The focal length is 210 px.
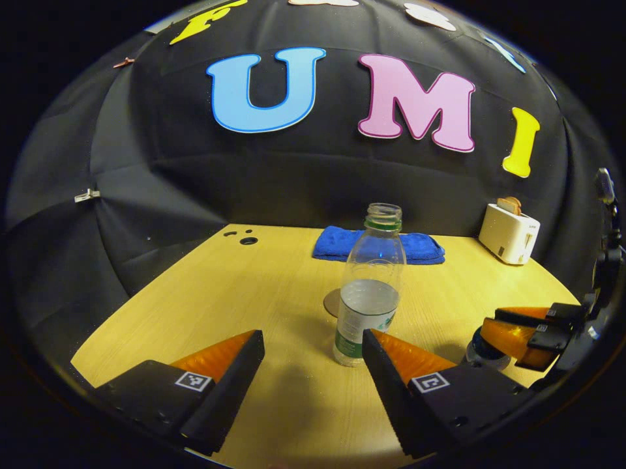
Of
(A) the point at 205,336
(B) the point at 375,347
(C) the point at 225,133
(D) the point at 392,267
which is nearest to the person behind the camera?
(B) the point at 375,347

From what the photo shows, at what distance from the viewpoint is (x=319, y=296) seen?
348 millimetres

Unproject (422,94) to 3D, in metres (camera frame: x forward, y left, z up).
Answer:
(0.356, -0.271, 0.400)

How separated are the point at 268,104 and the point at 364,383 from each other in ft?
2.019

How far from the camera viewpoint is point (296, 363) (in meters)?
0.213

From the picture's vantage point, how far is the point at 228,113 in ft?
1.368

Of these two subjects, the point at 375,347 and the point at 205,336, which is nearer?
the point at 375,347

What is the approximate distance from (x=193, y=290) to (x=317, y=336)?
25.2 centimetres

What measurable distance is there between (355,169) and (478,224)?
481 millimetres

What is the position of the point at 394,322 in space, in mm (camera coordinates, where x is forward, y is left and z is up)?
(280, -124, -152)

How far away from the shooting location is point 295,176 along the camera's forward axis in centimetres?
52.0

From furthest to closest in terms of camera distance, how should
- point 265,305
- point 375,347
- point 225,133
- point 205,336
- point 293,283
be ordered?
point 225,133, point 293,283, point 265,305, point 205,336, point 375,347

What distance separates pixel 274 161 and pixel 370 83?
33.7 cm

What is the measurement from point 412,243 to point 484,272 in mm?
220

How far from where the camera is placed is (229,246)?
1.727 feet

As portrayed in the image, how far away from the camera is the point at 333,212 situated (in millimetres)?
577

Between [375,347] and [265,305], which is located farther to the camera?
[265,305]

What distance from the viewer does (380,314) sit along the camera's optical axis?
16.1 centimetres

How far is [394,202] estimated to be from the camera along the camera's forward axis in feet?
1.768

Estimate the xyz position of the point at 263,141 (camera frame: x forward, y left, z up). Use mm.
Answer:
(466, 123, 263)

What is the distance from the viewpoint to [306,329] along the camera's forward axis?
0.271 m

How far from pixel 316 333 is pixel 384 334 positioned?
0.158 metres

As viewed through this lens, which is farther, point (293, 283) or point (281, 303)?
point (293, 283)
